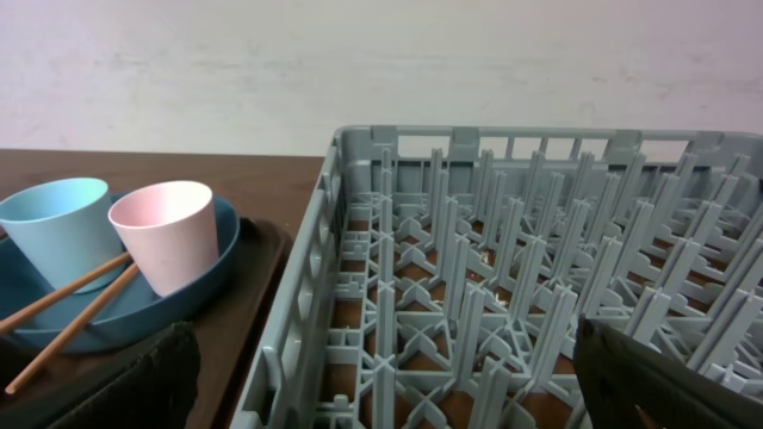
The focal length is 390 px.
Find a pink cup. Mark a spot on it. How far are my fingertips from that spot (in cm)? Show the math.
Where the fingertips would meet: at (377, 354), depth ≈ 9.5 cm
Pink cup: at (175, 244), depth ≈ 29.3 cm
Ahead = object depth - fingertip depth = 29.3 - 9.5 = 19.8 cm
Right of the fingertips ≈ -15.4 cm
Down from the fingertips ≈ -1.0 cm
Distance = √(ahead² + right² + down²) = √(19.8² + (-15.4)² + (-1.0)²) = 25.1 cm
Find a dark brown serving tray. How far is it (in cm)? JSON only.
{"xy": [229, 322], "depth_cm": 31.2}
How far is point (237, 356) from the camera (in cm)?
28.1
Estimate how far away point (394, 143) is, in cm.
44.2
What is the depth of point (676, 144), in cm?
45.6
